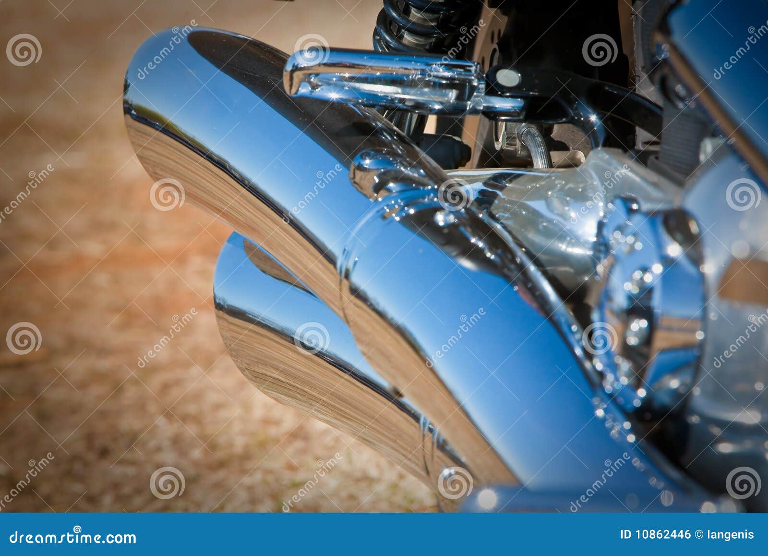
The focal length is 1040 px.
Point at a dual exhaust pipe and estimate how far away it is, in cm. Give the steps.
Position in the image: (377, 282)
Edge pixels: (138, 56), (677, 508)
Apparent size = sqrt((677 - 138)**2 + (508 - 56)**2) = 703 px
Real size ~ 45.0 cm
Distance = focal length * real size / apparent size = 1040 * 45.0 / 703 = 66.6 cm
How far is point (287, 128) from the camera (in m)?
0.708
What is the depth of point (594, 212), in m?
0.622
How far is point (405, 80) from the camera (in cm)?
65.7
